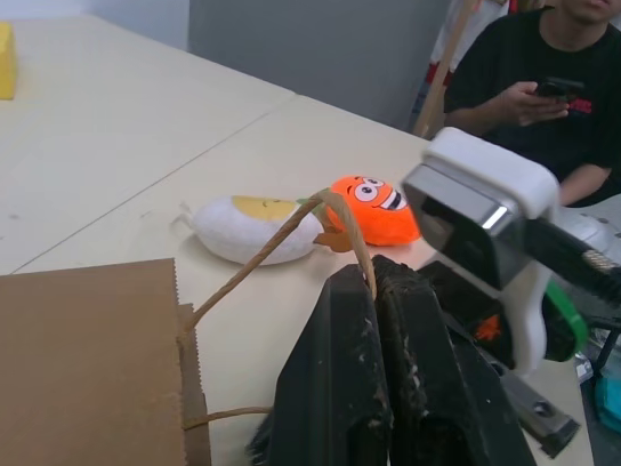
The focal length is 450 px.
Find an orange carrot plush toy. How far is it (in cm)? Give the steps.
Position in the image: (382, 213)
Edges: (355, 175), (401, 244)
Size in the image = sqrt((401 - 355)^2 + (244 - 175)^2) = 83 px
Actual size ≈ 7.5 cm
Depth = focal length * actual size / size in the image = 450 * 7.5 / 83 = 40.7 cm
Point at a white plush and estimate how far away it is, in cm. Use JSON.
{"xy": [235, 235], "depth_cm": 32.3}
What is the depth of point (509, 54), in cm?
94.8
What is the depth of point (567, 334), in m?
0.19
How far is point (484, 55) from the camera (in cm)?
97.1
